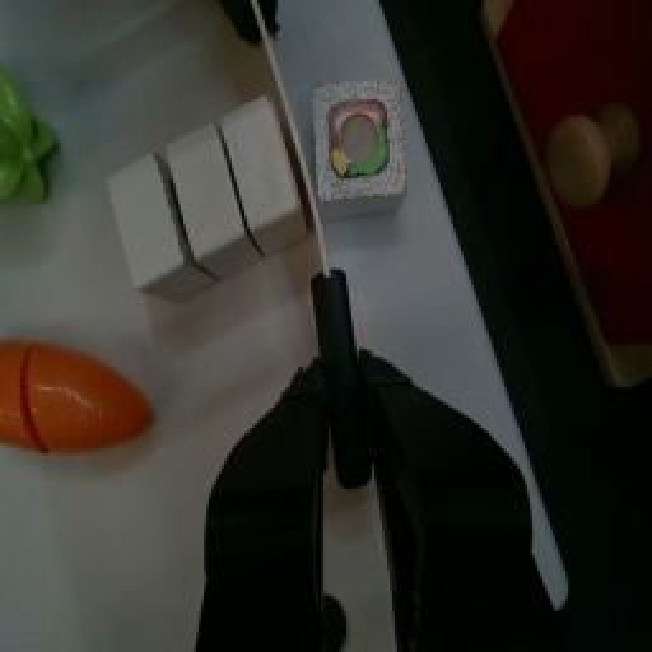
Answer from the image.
So how far is the point at (36,581) from the roll @ (205,205)? -> Approximately 177mm
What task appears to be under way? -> The gripper seems to be slicing a piece of toy food with a toy knife.
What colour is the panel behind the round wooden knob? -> The panel is dark red.
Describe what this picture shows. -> A black gripper holds a thin blade by its dark handle over a white surface with pale block pieces and other toy food, next to something red with a wooden knob.
What distance separates the point at (469,143) from the point at (324,161)? -> Approximately 82mm
So how far away from us is the roll @ (205,205) in this picture? -> Approximately 161mm
So how far away from us is the point at (169,340) in this picture? -> Approximately 210mm
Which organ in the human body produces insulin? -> The pancreas
